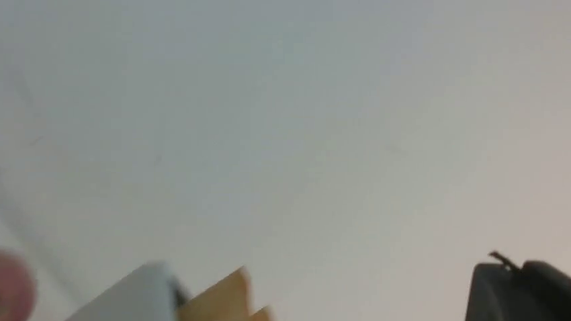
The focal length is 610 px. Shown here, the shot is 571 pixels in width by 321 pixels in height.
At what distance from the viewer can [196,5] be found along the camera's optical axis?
72.7 cm

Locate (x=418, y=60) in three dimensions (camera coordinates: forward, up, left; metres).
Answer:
(0.764, 0.126, -0.167)

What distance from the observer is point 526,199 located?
863 millimetres

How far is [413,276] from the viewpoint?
89.4cm

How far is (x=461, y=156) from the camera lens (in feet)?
2.71

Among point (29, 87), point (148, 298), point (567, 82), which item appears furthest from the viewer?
point (567, 82)

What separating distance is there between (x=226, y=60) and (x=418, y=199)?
329mm

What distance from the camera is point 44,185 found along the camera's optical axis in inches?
29.62

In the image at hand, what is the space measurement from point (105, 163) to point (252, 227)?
0.21 meters

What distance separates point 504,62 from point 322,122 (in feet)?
0.80

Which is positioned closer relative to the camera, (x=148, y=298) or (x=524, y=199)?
(x=148, y=298)

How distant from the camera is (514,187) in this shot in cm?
85.3

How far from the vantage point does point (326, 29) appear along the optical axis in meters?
0.73

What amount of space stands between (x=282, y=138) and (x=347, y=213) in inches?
5.73

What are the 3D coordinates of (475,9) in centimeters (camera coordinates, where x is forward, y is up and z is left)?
(74.8, 18.5, -23.3)

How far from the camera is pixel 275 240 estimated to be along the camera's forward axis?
840mm

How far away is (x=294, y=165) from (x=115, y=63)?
26.3cm

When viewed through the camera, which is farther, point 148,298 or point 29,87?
point 29,87

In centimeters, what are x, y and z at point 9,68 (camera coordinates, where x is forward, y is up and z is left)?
(70.6, 10.7, 32.2)

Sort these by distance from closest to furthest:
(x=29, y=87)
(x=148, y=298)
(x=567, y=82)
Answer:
(x=148, y=298), (x=29, y=87), (x=567, y=82)

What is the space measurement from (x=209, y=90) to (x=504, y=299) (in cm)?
68.1

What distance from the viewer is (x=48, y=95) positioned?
724mm

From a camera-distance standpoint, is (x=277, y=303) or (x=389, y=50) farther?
(x=277, y=303)
